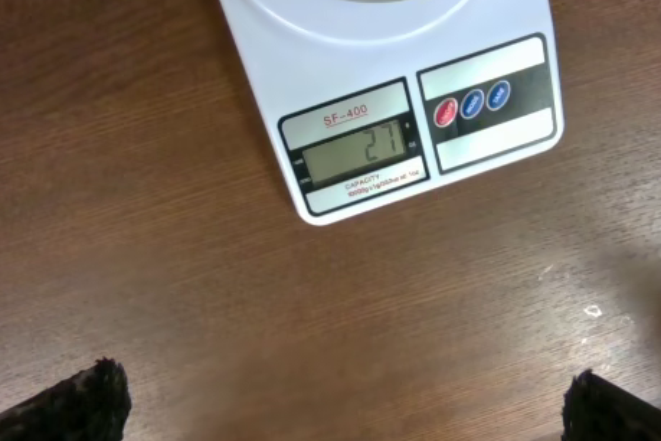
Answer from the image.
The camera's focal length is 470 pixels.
The white scale at [403, 82] lies to the gripper's right.
The display at [369, 147] is located 16.7 centimetres from the end effector's fingertips.
Depth-wise, along the approach, the white scale at [403, 82] lies in front of the fingers by 17.2 centimetres.
